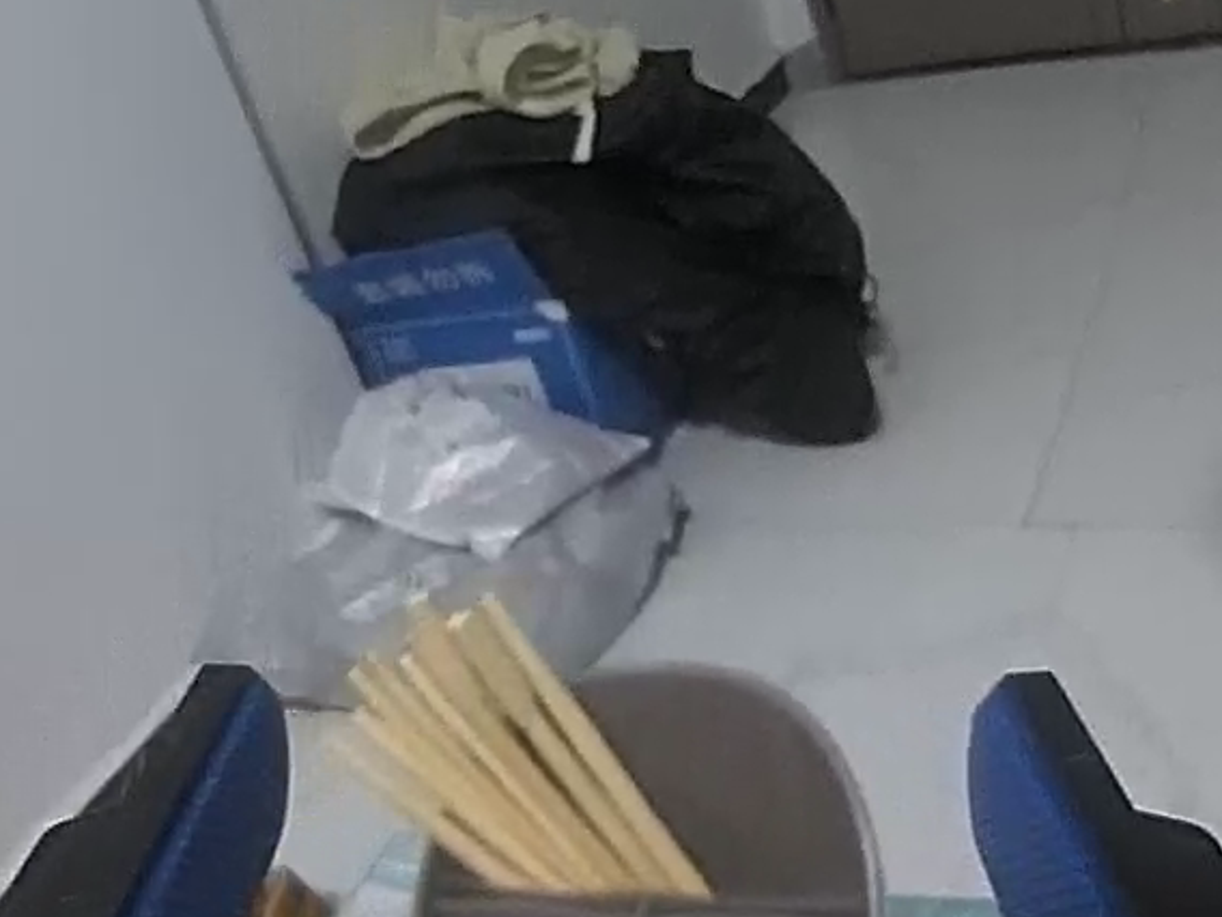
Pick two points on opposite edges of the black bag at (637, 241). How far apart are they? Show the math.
Actual size ~ 28.3 cm
Edge pixels: (595, 328), (713, 89)
Size in the image = sqrt((713 - 595)**2 + (328 - 89)**2) = 267 px
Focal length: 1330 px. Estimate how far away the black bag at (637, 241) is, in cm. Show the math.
Distance = focal length * actual size / size in the image = 1330 * 28.3 / 267 = 141.0 cm
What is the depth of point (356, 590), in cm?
127.0
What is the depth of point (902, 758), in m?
1.03
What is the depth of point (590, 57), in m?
1.44
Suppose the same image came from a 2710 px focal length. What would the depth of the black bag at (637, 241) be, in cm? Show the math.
Distance = focal length * actual size / size in the image = 2710 * 28.3 / 267 = 287.2 cm
